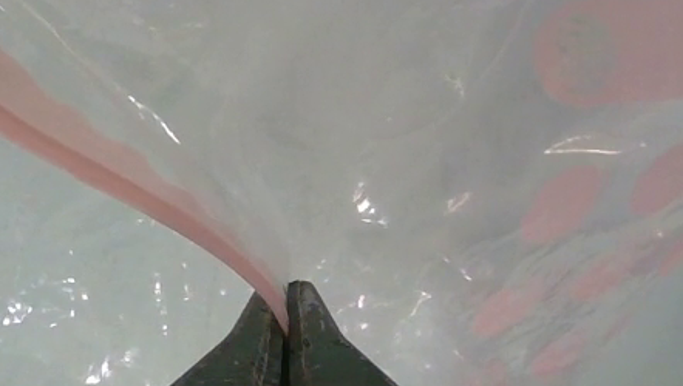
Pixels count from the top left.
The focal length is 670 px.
In this image, the depth of pixel (20, 221) is roughly 13.6 inches.
Looking through the camera, pixel (271, 144) is about 13.9 inches away.
The camera is separated from pixel (574, 286) by 14.4 inches.
The camera is separated from pixel (635, 56) by 14.2 inches.
